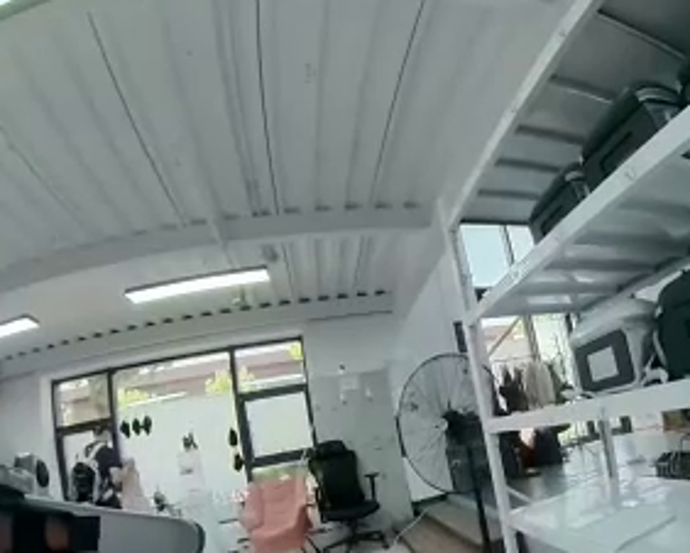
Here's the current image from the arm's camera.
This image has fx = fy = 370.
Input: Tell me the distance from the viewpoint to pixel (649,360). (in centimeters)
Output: 67.2 cm
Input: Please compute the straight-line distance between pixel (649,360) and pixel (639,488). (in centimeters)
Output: 67.1 cm
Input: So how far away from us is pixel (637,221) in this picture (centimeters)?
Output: 76.1 cm
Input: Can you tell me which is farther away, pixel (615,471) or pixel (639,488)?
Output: pixel (615,471)
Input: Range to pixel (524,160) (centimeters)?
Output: 123.7 cm
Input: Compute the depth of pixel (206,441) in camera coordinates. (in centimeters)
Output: 430.6 cm
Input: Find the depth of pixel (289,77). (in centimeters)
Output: 210.9 cm
